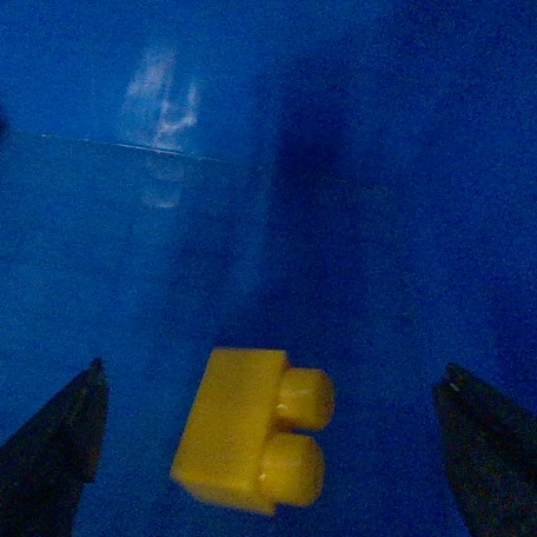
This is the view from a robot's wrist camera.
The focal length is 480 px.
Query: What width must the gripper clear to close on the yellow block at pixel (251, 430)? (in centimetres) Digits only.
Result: 6
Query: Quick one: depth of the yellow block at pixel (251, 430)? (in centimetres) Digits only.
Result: 19
